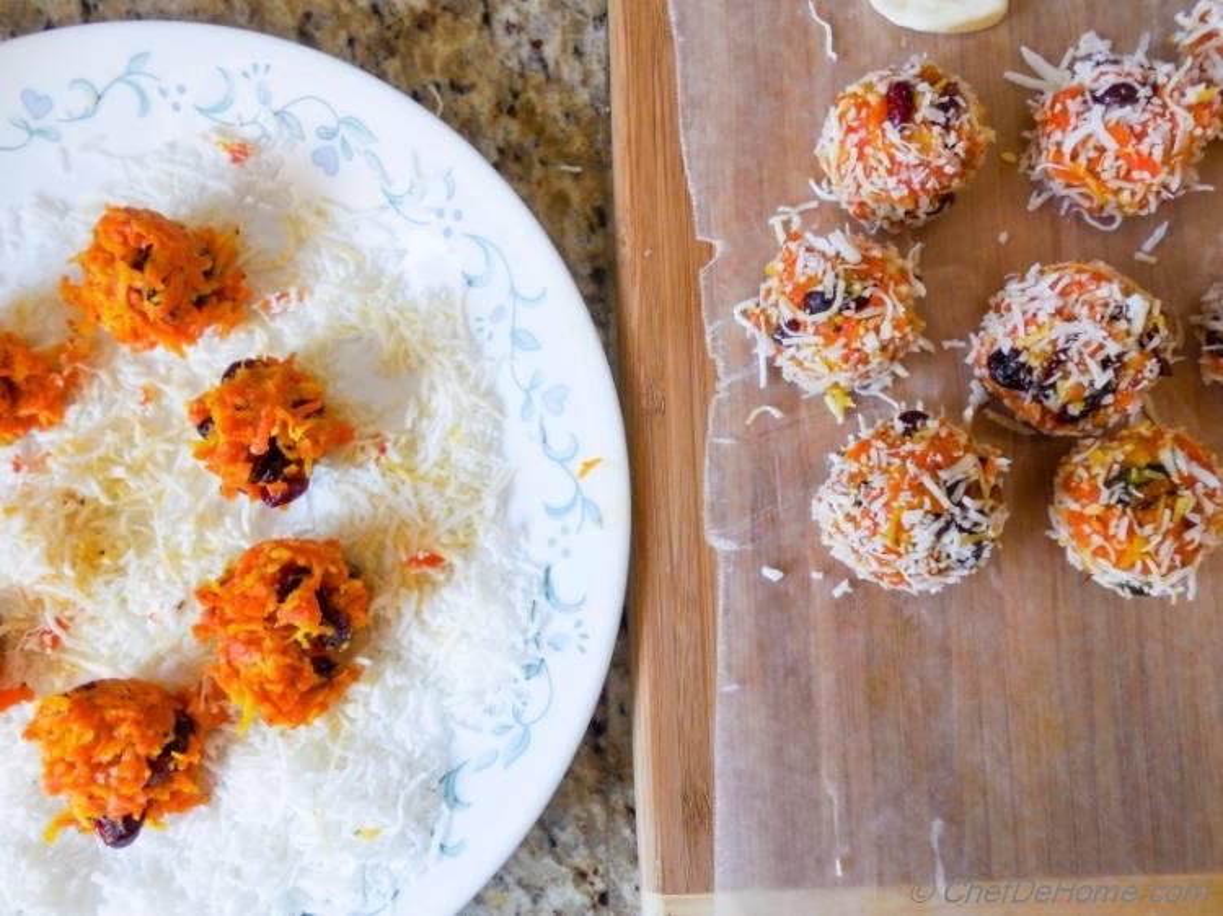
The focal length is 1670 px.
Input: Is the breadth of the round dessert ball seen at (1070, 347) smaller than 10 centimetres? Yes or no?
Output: Yes
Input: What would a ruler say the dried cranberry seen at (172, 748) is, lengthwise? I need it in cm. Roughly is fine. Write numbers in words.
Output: Two centimetres
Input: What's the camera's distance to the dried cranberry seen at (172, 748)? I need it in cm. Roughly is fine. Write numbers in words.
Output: Thirty-six centimetres
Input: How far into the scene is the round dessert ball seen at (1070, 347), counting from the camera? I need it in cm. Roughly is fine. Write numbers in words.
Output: Thirty-four centimetres
